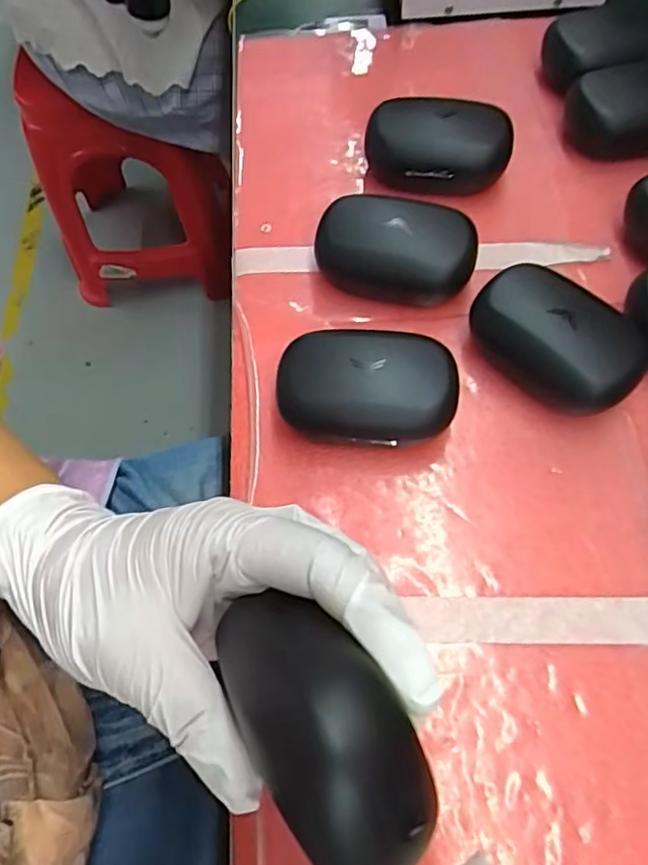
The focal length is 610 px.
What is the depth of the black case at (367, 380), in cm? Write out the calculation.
Endpoints: (275, 381), (459, 393)
Actual span ≈ 9.0 cm
Span in pixels = √((459 − 275)² + (393 − 381)²) = 184 px
Depth = focal length × actual span ÷ span in pixels = 610 × 9.0 ÷ 184 = 29.8 cm
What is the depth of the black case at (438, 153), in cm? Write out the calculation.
Endpoints: (364, 139), (513, 149)
Actual span ≈ 9.0 cm
Span in pixels = √((513 − 364)² + (149 − 139)²) = 149 px
Depth = focal length × actual span ÷ span in pixels = 610 × 9.0 ÷ 149 = 36.8 cm
